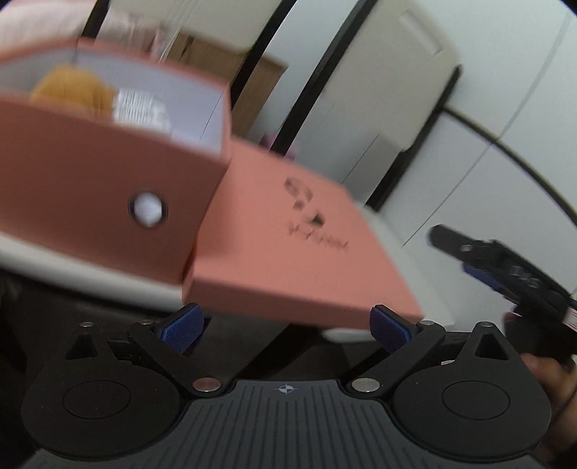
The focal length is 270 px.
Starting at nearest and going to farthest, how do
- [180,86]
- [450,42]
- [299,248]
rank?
[299,248], [180,86], [450,42]

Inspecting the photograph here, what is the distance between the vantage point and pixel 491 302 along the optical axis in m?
0.408

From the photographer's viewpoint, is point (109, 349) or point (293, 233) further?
point (293, 233)

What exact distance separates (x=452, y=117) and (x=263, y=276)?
649 mm

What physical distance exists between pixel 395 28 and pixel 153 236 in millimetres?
592

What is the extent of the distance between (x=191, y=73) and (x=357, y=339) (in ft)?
1.502

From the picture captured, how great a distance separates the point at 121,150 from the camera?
119mm

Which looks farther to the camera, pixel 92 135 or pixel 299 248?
pixel 299 248

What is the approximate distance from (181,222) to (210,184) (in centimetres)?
3.3

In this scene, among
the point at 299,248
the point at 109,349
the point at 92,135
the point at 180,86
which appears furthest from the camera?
the point at 180,86

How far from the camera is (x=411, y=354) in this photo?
0.240 ft

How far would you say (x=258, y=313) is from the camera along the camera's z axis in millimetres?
227

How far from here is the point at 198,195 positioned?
15.2 centimetres

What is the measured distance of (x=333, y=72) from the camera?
17.19 inches

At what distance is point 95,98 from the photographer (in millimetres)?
188

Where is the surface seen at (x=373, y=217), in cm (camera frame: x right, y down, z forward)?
(22.0, -6.2, 65.5)

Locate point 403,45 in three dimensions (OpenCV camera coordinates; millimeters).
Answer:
(255, -424, 428)

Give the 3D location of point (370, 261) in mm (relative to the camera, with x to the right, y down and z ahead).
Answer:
(117, 27, 360)

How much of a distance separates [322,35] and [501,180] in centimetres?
117.1

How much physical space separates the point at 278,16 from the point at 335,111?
723mm

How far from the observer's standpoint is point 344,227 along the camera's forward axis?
1.321 ft

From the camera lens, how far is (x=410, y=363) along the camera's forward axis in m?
0.069

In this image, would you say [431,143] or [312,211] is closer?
[312,211]
